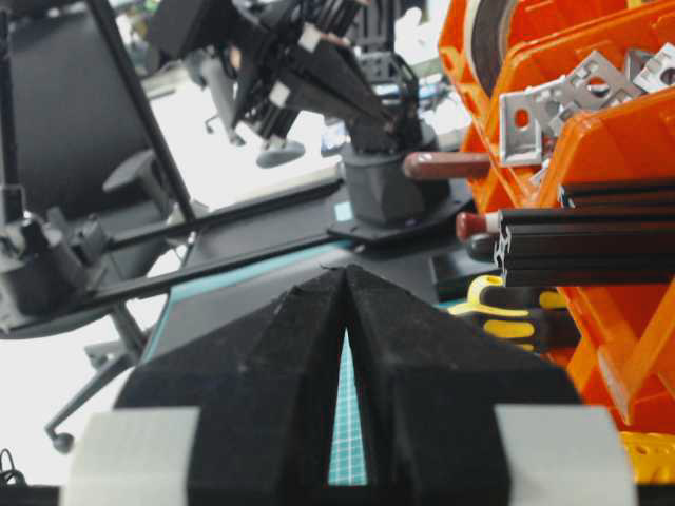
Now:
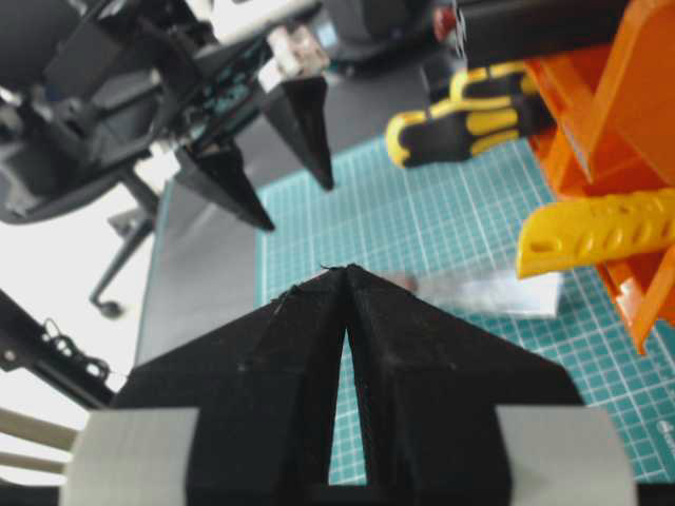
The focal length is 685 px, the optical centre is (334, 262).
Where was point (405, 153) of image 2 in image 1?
hidden
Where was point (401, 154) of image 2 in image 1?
hidden
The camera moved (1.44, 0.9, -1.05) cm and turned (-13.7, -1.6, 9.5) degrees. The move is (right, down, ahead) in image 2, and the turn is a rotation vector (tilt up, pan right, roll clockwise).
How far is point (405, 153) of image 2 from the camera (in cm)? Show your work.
Match in image 1: hidden, so can't triangulate
Estimated depth ~ 40.8 cm
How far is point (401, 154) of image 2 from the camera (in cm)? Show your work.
Match in image 1: hidden, so can't triangulate
Estimated depth ~ 41.0 cm
